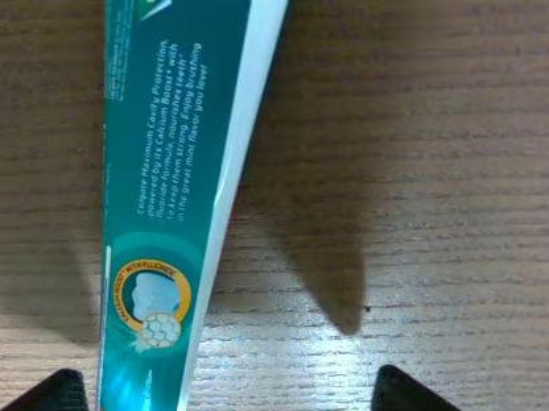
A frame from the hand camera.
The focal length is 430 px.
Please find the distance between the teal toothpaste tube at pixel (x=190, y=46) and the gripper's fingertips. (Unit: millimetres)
Approx. 70 mm.
